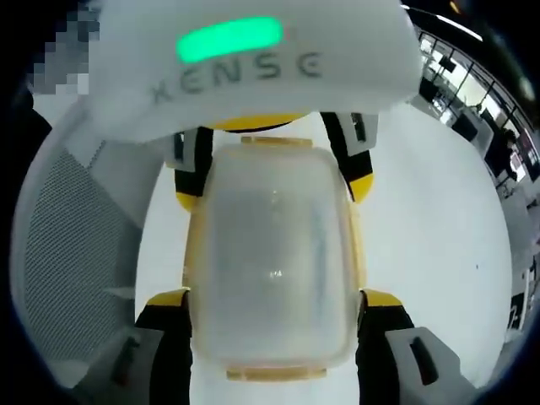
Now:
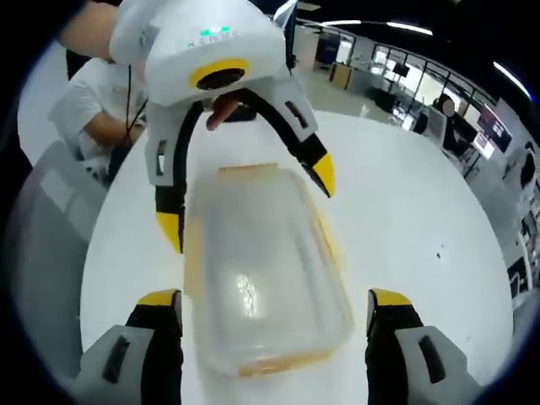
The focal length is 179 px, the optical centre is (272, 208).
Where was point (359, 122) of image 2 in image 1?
[426, 119]
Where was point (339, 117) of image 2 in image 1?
[410, 109]
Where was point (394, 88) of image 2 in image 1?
[438, 79]
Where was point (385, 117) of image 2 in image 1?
[425, 106]
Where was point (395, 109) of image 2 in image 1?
[436, 100]
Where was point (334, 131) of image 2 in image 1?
[410, 124]
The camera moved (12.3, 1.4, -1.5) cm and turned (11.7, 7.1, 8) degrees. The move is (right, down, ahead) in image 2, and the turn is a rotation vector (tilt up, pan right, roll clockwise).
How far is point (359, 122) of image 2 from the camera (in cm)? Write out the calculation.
Same point in image 1: (426, 119)
Lens distortion: too large to triangulate
Depth ≈ 49.6 cm
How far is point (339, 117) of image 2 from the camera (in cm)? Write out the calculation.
Same point in image 1: (410, 109)
Lens distortion: too large to triangulate
Depth ≈ 49.2 cm
